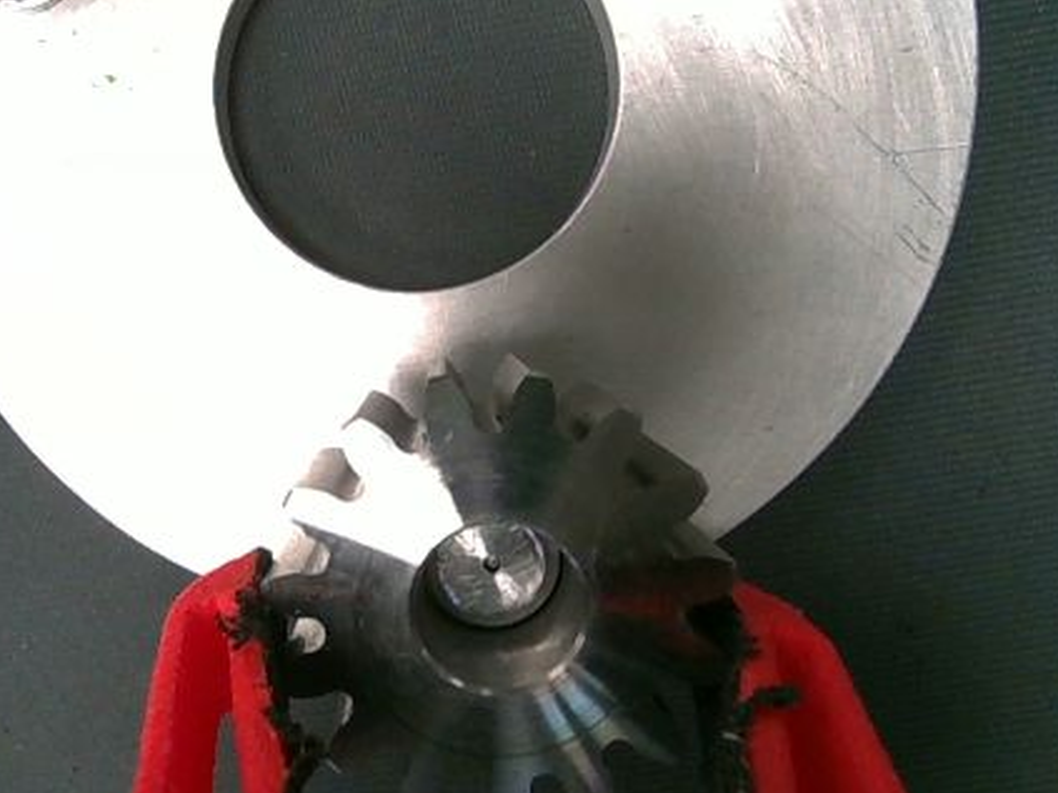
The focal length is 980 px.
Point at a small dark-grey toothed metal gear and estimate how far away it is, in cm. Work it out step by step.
Location: (498, 566)
Opposite edges: (287, 655), (710, 543)
Apparent size = sqrt((710 - 287)^2 + (655 - 543)^2) = 438 px
Actual size ≈ 4.1 cm
Distance from the camera = focal length * actual size / apparent size = 980 * 4.1 / 438 = 9.2 cm
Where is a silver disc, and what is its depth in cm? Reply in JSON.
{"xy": [736, 276], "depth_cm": 12.3}
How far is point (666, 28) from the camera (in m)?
0.120
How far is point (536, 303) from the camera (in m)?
0.125
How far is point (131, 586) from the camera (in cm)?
13.6
